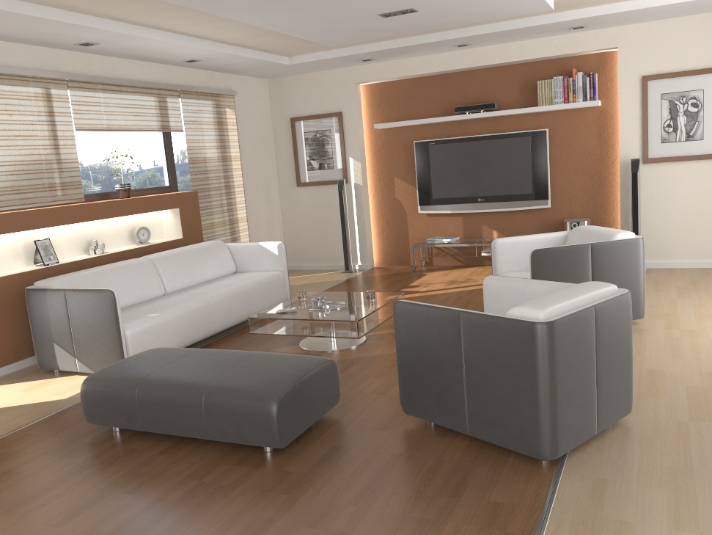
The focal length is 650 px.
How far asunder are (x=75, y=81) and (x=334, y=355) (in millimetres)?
3338

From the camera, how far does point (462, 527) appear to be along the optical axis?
242 centimetres

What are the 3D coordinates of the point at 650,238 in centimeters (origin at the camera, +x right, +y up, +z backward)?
(312, 30, -687)

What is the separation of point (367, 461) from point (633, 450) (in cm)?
120

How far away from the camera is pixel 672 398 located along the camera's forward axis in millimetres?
3441

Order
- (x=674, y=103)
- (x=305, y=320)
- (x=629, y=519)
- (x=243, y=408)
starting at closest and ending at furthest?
(x=629, y=519)
(x=243, y=408)
(x=305, y=320)
(x=674, y=103)

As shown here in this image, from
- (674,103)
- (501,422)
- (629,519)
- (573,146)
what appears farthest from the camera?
(573,146)

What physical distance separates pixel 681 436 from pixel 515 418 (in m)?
0.83

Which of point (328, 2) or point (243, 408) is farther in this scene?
point (328, 2)

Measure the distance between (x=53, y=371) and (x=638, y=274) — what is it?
14.5 ft

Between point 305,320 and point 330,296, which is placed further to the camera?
point 330,296

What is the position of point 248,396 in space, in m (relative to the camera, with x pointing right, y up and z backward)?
(-0.52, -0.62, -3.11)

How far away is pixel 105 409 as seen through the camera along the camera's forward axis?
11.5 ft

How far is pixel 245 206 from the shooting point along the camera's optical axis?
26.1ft

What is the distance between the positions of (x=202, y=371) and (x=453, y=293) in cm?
351

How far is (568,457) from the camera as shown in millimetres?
2887

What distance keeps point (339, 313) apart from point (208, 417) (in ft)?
5.45

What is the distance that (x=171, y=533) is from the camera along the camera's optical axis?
254cm

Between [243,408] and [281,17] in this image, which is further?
[281,17]

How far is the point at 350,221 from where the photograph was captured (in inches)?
327

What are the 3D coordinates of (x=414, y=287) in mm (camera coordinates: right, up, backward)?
(626, -211, -6934)

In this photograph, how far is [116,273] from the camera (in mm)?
5241

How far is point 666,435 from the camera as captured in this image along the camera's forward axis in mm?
3019
